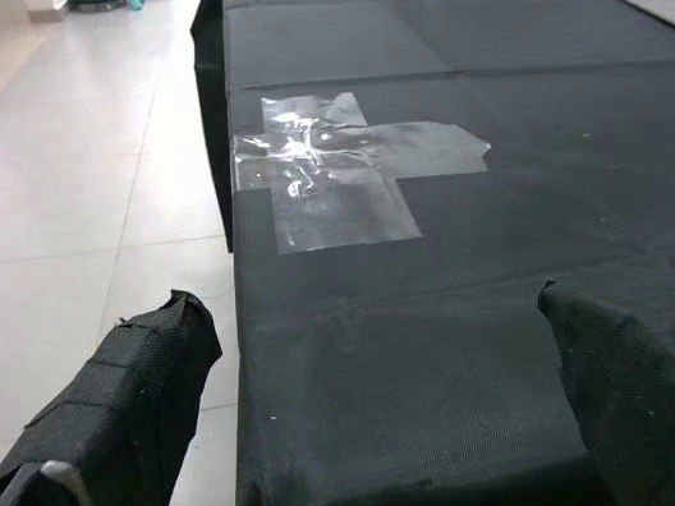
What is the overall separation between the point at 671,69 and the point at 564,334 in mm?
372

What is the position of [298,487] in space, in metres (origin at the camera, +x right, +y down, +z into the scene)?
(-0.010, 0.062, 0.137)

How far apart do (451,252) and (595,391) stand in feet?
0.43

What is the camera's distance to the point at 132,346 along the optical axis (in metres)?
0.08

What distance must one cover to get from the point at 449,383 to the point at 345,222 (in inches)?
3.62

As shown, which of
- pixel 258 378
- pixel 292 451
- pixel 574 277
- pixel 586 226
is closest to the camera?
pixel 292 451

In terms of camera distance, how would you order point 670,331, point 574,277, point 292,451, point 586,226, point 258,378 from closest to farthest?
point 670,331
point 292,451
point 258,378
point 574,277
point 586,226

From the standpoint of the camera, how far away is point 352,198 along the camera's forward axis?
0.25 m

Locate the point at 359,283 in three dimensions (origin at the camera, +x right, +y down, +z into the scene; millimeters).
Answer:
(8, 12, 199)

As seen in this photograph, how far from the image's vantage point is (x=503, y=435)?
0.15m

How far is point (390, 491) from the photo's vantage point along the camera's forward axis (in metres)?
0.14

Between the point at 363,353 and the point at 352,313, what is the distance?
1.9cm

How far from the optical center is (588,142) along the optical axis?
0.940 ft

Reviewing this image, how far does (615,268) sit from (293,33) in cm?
33.4

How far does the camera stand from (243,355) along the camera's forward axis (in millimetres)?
177

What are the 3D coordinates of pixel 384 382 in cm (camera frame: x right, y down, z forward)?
(1.4, 4.0, 16.2)

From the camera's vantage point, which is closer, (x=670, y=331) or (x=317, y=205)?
(x=670, y=331)

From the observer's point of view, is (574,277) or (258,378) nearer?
(258,378)

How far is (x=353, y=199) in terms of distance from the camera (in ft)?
0.81

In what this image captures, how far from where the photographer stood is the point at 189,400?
90 millimetres

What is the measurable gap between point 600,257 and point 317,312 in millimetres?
114

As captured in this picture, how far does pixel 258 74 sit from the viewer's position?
1.218 feet
